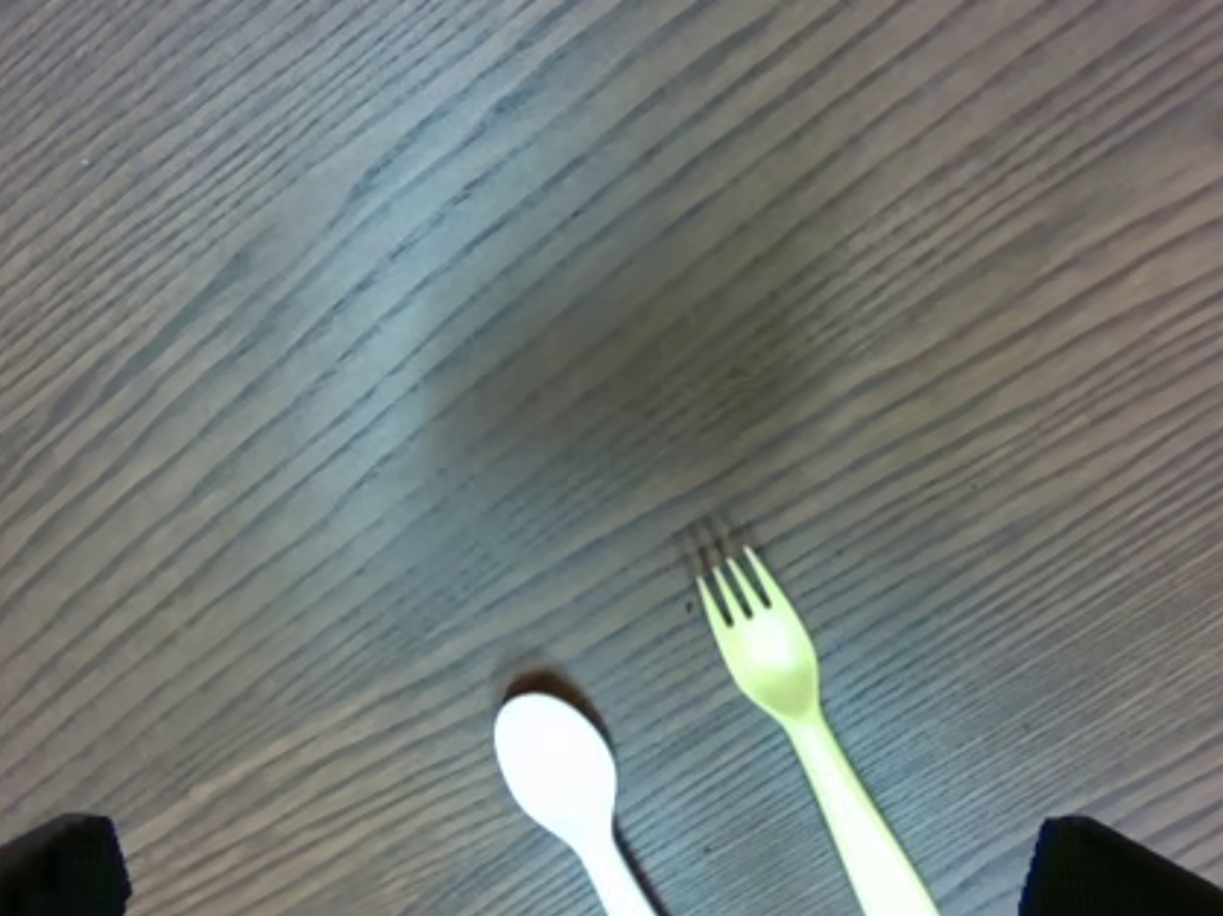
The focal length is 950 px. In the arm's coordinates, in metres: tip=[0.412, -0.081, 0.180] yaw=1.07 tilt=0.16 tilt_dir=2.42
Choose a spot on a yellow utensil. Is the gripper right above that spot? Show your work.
Yellow utensil: pixel (765, 645)
Spot straight below the gripper: (540, 469)
Offset right in the image ~ 0.066 m
Offset up in the image ~ -0.052 m
Image right, in the arm's axes = (cos(yaw), sin(yaw)) = (cos(1.07), sin(1.07)) = (0.480, 0.877)
Image up, in the arm's axes = (-sin(yaw), cos(yaw)) = (-0.877, 0.480)
Move = offset right * image right + offset up * image up = 0.066 * (0.480, 0.877) + (-0.052) * (-0.877, 0.480) = (0.077, 0.033) m
Goal = tip + move = (0.412, -0.081) + (0.077, 0.033) = (0.489, -0.048) m
Distance to move = sqrt(0.077**2 + 0.033**2) = 0.084 m
Lined up (within 0.02 m)? 0.084 >= 0.02, so no
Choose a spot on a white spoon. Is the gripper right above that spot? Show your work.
White spoon: pixel (551, 747)
Spot straight below the gripper: (540, 469)
Offset right in the image ~ 0.003 m
Offset up in the image ~ -0.086 m
Image right, in the arm's axes = (cos(yaw), sin(yaw)) = (cos(1.07), sin(1.07)) = (0.480, 0.877)
Image up, in the arm's axes = (-sin(yaw), cos(yaw)) = (-0.877, 0.480)
Move = offset right * image right + offset up * image up = 0.003 * (0.480, 0.877) + (-0.086) * (-0.877, 0.480) = (0.077, -0.039) m
Goal = tip + move = (0.412, -0.081) + (0.077, -0.039) = (0.489, -0.120) m
Distance to move = sqrt(0.077**2 + (-0.039)**2) = 0.086 m
Lined up (within 0.02 m)? 0.086 >= 0.02, so no
